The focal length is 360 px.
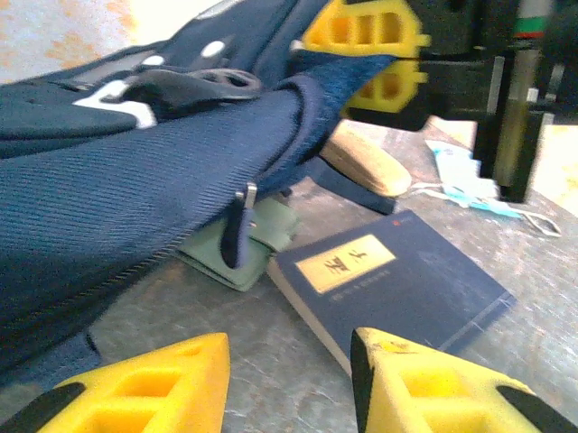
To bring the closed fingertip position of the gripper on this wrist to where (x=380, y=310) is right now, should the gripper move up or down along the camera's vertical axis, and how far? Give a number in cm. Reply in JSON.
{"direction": "down", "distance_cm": 3.4}

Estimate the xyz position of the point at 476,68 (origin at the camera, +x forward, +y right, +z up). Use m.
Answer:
(0.112, 0.061, 0.048)

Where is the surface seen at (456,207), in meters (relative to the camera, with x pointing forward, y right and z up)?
(0.441, 0.214, 0.013)

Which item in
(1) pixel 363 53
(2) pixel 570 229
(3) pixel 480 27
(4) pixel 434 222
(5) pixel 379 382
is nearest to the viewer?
(5) pixel 379 382

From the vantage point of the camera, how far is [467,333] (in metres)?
0.268

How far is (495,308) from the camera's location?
11.68 inches

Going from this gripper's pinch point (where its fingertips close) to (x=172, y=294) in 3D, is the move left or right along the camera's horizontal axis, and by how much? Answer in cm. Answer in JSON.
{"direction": "left", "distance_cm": 7.8}

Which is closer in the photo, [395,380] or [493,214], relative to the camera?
[395,380]

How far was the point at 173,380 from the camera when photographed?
69mm

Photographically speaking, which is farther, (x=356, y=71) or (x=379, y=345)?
(x=356, y=71)

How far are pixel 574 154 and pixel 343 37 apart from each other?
0.588 meters

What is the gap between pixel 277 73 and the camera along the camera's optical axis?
17.2cm

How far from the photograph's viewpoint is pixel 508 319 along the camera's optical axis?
0.995ft

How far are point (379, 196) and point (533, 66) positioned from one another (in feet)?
0.984

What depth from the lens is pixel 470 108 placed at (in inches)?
4.66

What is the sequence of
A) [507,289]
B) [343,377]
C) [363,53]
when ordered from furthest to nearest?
[507,289]
[343,377]
[363,53]

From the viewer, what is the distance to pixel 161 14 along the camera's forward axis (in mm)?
458

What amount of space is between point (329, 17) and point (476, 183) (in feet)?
1.383

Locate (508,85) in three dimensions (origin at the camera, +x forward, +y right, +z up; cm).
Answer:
(11.6, 7.3, 4.4)

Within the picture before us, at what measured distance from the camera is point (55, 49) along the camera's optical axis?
0.427 meters

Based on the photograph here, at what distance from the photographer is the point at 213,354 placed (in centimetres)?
8.1

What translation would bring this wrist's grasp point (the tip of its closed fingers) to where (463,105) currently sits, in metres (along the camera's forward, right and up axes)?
(0.026, 0.059, 0.072)

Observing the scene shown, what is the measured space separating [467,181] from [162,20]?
1.515 feet

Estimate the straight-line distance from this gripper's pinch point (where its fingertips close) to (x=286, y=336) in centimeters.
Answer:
15.2

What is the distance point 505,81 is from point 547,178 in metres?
0.592

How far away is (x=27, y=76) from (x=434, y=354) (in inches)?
21.04
